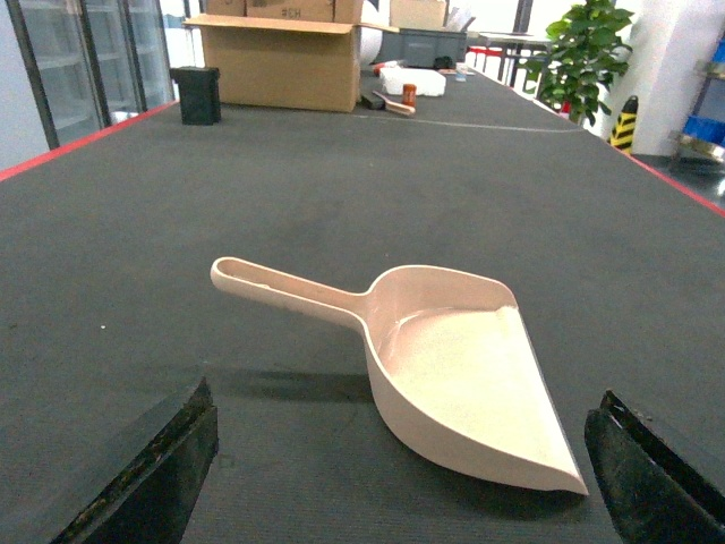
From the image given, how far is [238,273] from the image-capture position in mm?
367

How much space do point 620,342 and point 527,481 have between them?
8.40 inches

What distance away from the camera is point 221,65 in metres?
1.360

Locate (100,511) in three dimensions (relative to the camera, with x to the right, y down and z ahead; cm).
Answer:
(-3.9, 3.4, 6.6)

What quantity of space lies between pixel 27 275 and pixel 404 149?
775 millimetres

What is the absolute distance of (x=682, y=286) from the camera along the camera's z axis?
534mm

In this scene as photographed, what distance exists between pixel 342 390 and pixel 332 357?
42 millimetres

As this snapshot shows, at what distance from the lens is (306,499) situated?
0.287m

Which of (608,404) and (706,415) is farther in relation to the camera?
(706,415)

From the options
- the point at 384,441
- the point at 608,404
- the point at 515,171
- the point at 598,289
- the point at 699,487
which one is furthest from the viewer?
the point at 515,171

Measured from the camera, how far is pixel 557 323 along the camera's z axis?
459 millimetres

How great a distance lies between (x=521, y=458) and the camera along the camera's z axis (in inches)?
11.02

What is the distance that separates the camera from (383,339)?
41.6 cm

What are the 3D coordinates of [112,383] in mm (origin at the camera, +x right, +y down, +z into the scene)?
(-207, 82, 364)

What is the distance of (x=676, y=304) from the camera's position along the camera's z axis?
0.498 metres

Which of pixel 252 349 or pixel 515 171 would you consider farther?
pixel 515 171

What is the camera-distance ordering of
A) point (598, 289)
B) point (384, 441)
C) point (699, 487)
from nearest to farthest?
point (699, 487) → point (384, 441) → point (598, 289)

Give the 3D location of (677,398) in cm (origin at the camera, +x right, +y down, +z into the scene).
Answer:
(25.4, 9.7, 37.4)

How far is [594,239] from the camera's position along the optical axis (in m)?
0.649

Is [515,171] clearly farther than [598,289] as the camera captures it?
Yes

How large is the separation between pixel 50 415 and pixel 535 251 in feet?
1.818

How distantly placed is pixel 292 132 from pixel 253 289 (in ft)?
3.199

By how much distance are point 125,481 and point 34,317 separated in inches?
18.48
